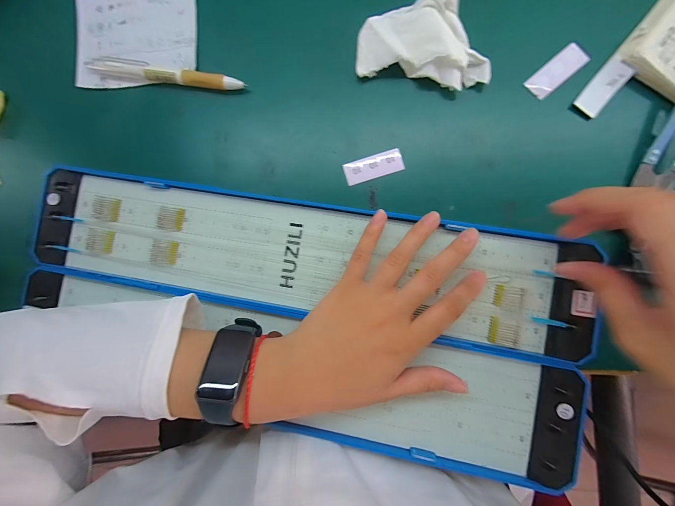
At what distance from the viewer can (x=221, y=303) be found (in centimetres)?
23.2

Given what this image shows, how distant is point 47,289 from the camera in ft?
0.813

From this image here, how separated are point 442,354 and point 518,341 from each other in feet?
0.179

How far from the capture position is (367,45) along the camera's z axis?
8.95 inches

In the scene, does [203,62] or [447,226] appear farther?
[203,62]

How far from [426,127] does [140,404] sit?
273mm

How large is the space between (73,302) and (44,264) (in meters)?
0.039

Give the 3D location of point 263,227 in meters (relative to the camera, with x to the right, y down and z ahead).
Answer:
(-0.060, -0.021, 0.236)

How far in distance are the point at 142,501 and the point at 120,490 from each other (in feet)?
0.054

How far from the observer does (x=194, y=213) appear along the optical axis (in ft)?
0.788

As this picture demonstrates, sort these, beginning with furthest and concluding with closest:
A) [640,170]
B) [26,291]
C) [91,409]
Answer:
1. [26,291]
2. [640,170]
3. [91,409]

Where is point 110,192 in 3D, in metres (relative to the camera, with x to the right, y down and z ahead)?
(-0.194, -0.052, 0.248)

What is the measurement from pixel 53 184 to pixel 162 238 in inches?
4.29

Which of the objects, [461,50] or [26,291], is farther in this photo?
[26,291]

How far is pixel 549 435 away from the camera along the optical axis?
0.204 meters

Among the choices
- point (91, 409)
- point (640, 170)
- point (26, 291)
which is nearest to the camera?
point (91, 409)

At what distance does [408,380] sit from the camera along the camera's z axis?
0.653 feet

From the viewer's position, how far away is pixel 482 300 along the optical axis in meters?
0.217

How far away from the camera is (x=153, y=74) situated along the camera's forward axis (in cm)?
24.3

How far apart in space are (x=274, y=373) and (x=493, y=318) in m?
0.160

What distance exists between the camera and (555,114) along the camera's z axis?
222 millimetres

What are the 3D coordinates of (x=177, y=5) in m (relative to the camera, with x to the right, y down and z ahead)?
(-0.140, -0.217, 0.254)

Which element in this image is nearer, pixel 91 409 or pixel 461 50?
pixel 91 409
